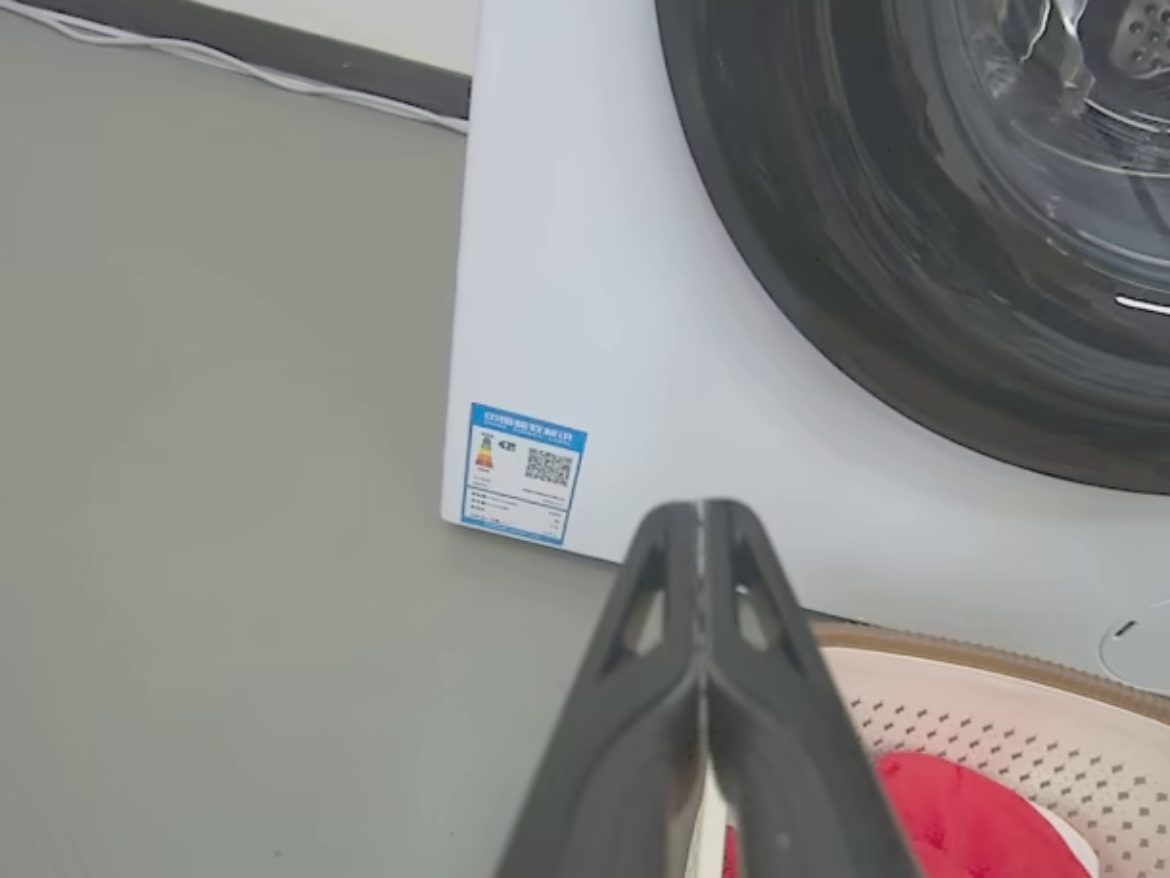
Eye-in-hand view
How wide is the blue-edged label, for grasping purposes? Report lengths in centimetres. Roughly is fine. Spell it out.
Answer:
Seven centimetres
